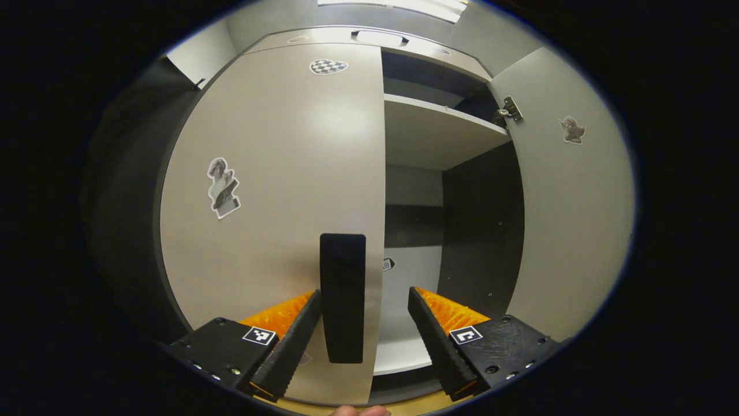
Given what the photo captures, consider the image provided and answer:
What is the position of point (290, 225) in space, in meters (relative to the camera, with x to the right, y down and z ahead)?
(-0.060, 0.013, 0.133)

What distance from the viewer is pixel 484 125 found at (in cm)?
20.8

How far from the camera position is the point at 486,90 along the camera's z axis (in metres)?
0.232

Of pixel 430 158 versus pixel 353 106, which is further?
pixel 430 158

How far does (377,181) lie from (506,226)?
0.252 meters

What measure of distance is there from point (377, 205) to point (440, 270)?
39.5cm

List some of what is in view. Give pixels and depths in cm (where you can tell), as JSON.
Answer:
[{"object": "shoe cabinet", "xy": [277, 173], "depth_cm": 13.3}, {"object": "checkered heart", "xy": [328, 66]}, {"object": "dark side wall", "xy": [482, 231], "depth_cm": 30.7}, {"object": "pale shelf", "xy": [439, 124], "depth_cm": 22.9}]

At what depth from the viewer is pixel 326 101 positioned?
142mm

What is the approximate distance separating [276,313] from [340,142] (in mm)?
153

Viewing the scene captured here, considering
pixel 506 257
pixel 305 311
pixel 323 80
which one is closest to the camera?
pixel 305 311

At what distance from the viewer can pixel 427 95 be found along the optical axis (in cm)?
30.9

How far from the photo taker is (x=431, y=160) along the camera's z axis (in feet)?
1.260

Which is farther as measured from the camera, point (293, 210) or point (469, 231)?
point (469, 231)

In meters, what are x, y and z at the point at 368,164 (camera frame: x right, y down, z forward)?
(0.000, -0.042, 0.146)

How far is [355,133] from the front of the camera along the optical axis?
0.476 feet

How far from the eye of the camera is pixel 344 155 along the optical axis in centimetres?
14.3

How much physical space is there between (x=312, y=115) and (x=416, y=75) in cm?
25.9

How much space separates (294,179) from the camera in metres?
0.135
